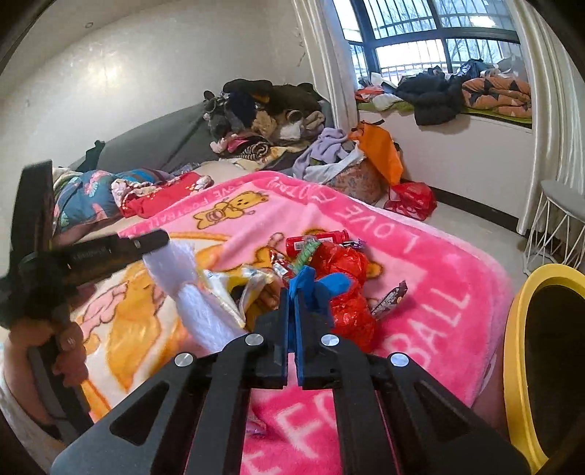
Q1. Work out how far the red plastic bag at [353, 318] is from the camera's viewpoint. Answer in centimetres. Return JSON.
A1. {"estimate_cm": 19.0}

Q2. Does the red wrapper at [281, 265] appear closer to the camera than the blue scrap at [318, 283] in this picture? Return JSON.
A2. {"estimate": false}

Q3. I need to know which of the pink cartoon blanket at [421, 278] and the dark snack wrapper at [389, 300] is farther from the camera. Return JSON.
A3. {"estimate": "pink cartoon blanket"}

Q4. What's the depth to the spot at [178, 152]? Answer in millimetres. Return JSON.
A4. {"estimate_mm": 1782}

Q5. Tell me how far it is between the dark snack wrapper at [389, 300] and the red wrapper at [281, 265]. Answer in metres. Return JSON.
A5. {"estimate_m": 0.146}

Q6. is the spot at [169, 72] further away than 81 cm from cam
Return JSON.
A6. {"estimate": true}

